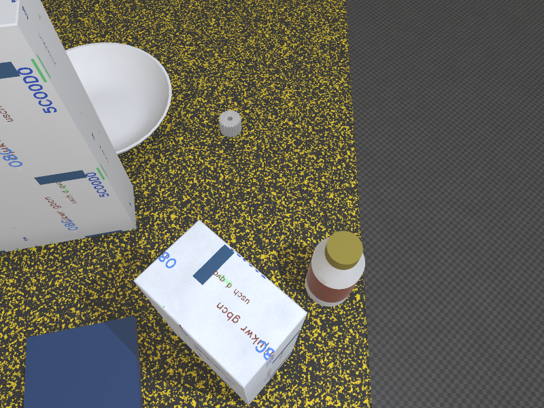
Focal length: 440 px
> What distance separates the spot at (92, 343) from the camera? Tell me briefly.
About 40.6cm.
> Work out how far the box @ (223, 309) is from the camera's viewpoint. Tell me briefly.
Looks like 27.5cm.
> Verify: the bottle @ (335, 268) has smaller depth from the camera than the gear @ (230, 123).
Yes
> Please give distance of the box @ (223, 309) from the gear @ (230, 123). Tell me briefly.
Around 29.2cm, point to point.
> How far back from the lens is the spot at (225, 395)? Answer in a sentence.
Its depth is about 39.8cm.
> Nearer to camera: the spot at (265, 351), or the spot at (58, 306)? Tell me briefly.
The spot at (265, 351).
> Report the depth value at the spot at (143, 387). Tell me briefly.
Close to 40.0cm.
